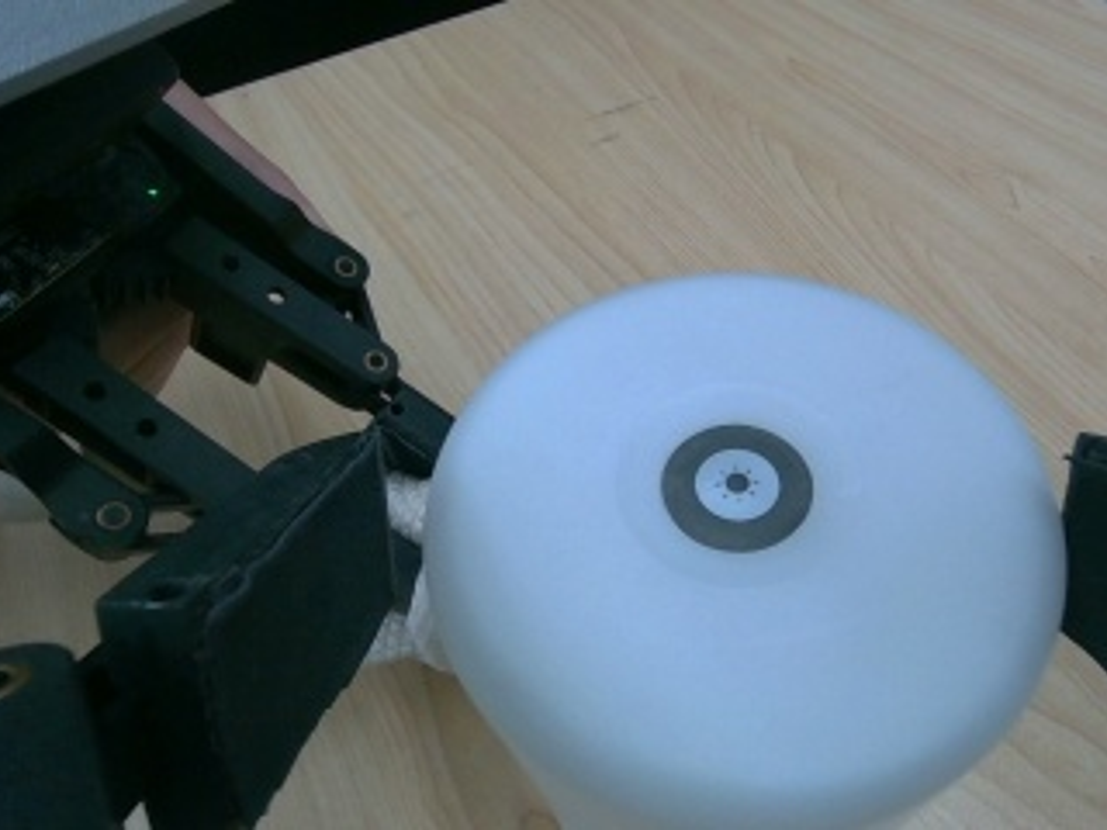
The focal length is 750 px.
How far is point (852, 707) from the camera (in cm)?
7.1
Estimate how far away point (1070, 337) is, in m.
0.268
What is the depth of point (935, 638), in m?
0.075
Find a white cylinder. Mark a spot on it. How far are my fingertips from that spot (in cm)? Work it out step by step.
Where the fingertips would meet: pixel (712, 458), depth ~ 11.2 cm
White cylinder: pixel (748, 561), depth ~ 8.0 cm
Ahead = object depth - fingertip depth = 8.0 - 11.2 = -3.2 cm
Right of the fingertips ~ 0.1 cm
Down from the fingertips ~ 0.9 cm
Straight-line distance = sqrt(ahead**2 + right**2 + down**2) = sqrt((-3.2)**2 + 0.1**2 + 0.9**2) = 3.3 cm
